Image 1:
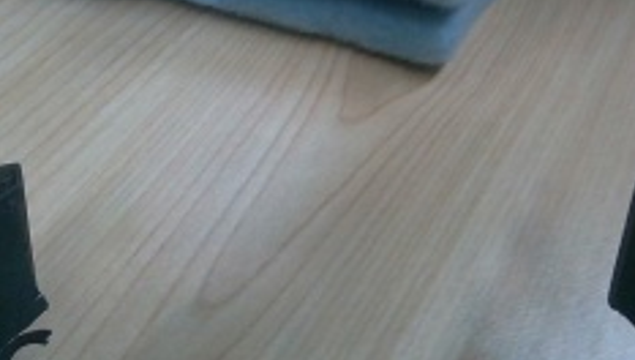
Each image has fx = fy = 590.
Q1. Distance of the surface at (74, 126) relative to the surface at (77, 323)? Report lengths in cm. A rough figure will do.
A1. 5 centimetres

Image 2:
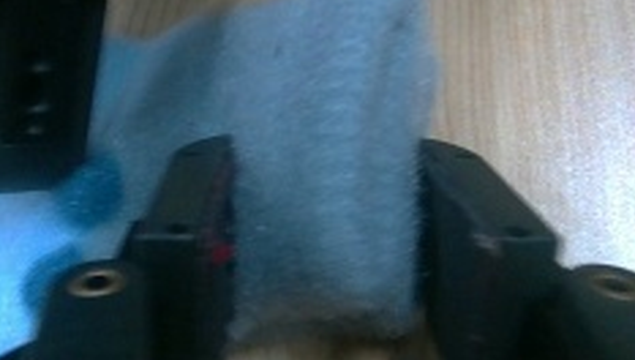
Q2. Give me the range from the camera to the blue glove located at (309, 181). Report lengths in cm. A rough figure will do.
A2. 9 centimetres

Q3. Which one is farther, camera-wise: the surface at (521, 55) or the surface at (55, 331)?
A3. The surface at (521, 55)

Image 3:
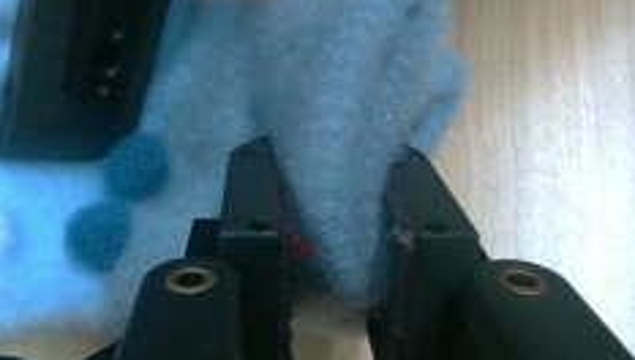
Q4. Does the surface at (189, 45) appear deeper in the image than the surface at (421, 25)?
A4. Yes

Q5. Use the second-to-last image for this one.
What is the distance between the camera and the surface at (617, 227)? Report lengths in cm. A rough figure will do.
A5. 11 centimetres

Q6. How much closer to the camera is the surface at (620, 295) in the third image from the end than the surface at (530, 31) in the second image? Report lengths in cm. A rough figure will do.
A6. 4 centimetres

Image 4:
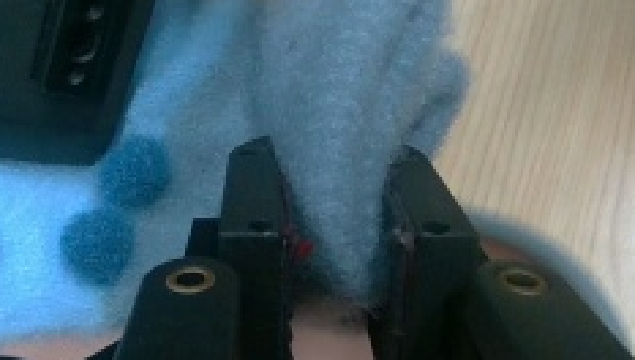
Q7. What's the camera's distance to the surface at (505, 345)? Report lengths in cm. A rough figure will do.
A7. 6 centimetres

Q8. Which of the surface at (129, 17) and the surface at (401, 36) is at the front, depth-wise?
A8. The surface at (401, 36)

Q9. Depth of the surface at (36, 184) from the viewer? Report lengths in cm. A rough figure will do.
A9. 12 centimetres

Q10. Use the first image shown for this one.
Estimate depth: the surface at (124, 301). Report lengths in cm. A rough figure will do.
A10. 12 centimetres

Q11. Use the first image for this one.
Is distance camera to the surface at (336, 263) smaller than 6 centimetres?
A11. No

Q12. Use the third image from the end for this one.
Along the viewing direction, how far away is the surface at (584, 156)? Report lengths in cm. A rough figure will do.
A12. 11 centimetres

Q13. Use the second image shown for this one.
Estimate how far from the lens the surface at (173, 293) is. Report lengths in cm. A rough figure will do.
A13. 7 centimetres

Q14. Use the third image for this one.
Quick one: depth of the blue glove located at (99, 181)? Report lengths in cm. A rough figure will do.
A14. 11 centimetres

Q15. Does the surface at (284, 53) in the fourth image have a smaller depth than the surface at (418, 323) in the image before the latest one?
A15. No

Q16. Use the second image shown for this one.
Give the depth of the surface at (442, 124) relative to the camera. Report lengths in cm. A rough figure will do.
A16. 12 centimetres

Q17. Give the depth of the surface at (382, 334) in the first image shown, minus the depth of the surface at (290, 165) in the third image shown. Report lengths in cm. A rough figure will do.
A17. 3 centimetres

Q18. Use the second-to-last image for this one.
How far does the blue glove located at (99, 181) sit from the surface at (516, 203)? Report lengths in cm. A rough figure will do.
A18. 10 centimetres

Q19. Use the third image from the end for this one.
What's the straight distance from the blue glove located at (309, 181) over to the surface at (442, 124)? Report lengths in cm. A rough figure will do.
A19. 5 centimetres

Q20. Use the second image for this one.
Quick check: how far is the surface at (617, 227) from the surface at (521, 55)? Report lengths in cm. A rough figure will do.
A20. 4 centimetres

